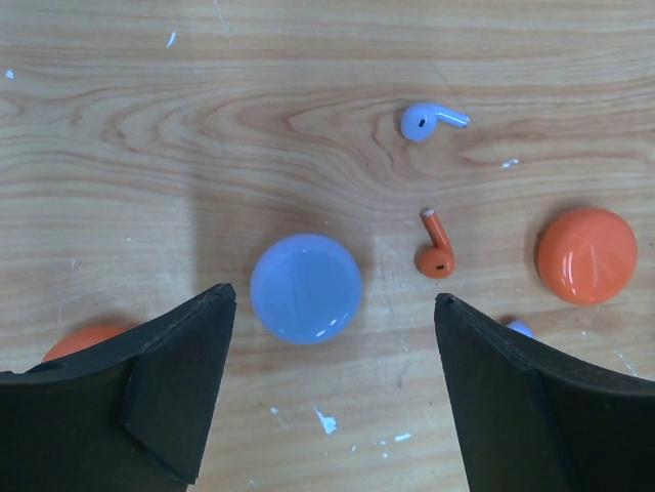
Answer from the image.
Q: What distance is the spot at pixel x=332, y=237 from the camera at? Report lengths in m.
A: 0.189 m
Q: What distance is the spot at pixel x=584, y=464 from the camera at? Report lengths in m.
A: 0.061 m
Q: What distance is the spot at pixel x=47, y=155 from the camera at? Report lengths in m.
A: 0.164 m
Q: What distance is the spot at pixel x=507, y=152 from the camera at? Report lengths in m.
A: 0.197 m
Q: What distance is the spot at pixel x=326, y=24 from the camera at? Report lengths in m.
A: 0.175 m
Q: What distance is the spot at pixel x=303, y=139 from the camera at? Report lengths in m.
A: 0.180 m
